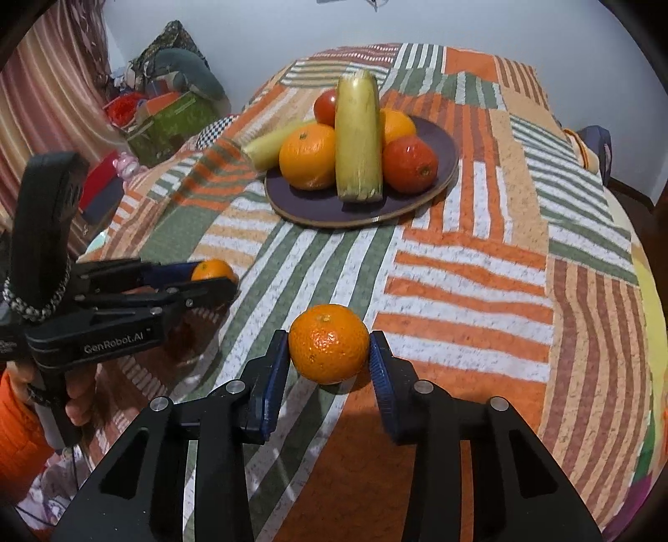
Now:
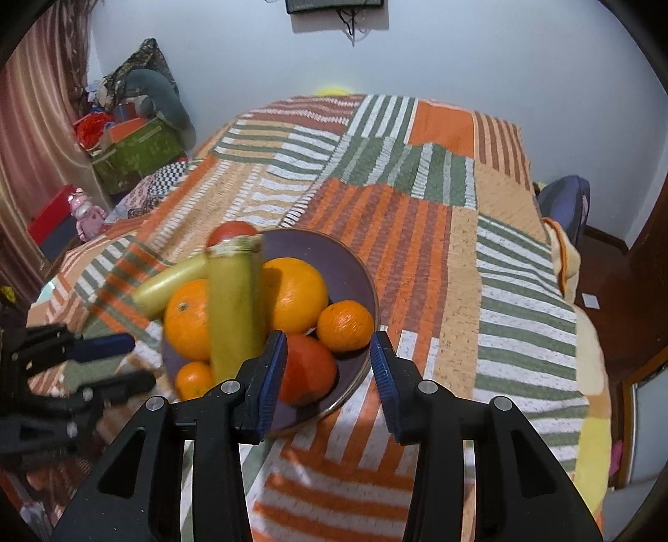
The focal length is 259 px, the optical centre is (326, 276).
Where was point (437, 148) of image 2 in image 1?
[468, 75]
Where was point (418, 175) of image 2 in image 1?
[457, 90]
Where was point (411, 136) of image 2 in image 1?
[446, 68]
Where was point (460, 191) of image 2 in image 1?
[492, 101]
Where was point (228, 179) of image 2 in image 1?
[299, 99]
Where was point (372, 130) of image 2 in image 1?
[413, 64]
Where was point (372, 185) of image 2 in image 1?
[424, 94]
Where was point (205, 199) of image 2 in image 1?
[282, 111]
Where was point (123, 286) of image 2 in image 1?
[208, 176]
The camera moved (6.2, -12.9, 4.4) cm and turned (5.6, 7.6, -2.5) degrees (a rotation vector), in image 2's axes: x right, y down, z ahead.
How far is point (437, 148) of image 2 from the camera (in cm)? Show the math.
In image 1: (468, 75)
Lens distortion: too large to triangulate
Estimated depth ≈ 33.0 cm
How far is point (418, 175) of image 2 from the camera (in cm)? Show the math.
In image 1: (457, 90)
Lens distortion: too large to triangulate
Estimated depth ≈ 31.1 cm
